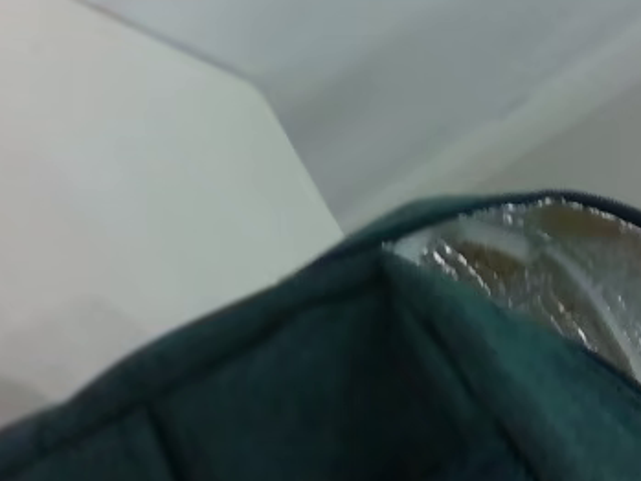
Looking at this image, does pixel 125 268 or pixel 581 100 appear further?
pixel 581 100

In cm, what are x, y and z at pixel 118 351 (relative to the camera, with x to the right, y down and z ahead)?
(-7.5, 4.1, 42.4)

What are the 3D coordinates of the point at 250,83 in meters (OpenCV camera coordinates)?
(-0.051, -0.114, 0.812)

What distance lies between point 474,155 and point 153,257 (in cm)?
89.1

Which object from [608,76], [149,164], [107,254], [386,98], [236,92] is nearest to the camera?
[107,254]

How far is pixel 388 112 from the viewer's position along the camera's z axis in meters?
1.026

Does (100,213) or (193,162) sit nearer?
(100,213)

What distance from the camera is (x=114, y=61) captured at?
60.2 cm

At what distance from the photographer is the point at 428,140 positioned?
1.179 metres

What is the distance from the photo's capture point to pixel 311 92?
2.895 feet

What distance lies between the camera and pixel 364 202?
4.250 feet

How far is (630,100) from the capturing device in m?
1.429

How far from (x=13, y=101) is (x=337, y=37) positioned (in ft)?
1.228

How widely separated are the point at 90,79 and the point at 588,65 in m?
0.785

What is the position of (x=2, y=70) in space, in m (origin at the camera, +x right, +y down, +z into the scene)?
(-0.133, -0.072, 0.477)

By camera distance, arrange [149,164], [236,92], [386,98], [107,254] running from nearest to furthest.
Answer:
[107,254]
[149,164]
[236,92]
[386,98]

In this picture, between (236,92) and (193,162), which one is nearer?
(193,162)

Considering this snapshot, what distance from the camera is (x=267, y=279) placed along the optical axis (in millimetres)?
620

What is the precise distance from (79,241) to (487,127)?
861mm

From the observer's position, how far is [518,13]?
94.4 cm

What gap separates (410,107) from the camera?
40.89 inches

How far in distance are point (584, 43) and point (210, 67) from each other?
51.7 centimetres

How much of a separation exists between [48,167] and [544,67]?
0.768 m
